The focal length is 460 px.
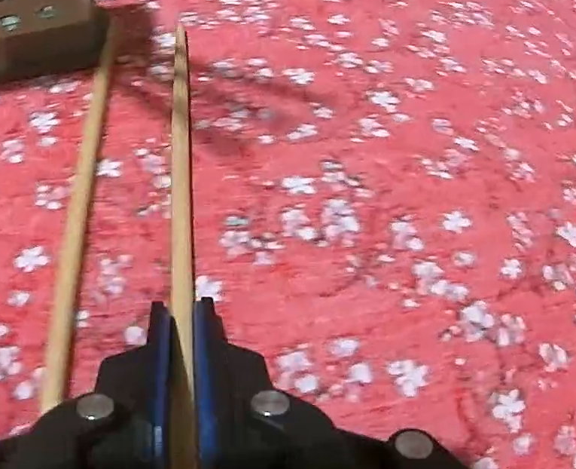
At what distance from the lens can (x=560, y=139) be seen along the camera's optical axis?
197 millimetres

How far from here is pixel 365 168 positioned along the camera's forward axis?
0.556 ft

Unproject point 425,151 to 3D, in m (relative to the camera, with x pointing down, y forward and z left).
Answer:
(-0.032, 0.179, -0.056)

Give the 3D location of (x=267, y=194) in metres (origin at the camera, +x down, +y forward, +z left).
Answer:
(-0.014, 0.158, 0.007)

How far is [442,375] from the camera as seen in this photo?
129 mm

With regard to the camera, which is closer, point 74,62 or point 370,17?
point 74,62

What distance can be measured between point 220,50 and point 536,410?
0.20 metres

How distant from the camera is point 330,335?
0.13m

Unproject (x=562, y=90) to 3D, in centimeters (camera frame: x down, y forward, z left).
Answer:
(-7.6, 22.2, -16.2)

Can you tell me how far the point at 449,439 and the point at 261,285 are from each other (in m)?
0.07

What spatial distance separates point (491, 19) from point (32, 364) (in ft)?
1.00

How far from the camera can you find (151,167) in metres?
0.16

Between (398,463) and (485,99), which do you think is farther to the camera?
(485,99)

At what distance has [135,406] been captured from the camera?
79mm

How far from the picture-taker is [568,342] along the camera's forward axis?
0.14 metres

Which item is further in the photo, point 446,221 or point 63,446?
point 446,221

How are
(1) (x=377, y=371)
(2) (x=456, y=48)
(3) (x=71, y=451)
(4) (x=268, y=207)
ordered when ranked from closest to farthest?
1. (3) (x=71, y=451)
2. (1) (x=377, y=371)
3. (4) (x=268, y=207)
4. (2) (x=456, y=48)

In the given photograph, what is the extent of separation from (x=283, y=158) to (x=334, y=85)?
0.05 metres

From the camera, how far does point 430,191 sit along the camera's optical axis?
167 mm

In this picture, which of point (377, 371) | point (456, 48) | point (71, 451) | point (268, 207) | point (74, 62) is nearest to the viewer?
point (71, 451)

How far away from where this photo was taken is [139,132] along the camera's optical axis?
16.9 centimetres

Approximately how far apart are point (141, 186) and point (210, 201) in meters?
0.03

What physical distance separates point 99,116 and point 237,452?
143 millimetres
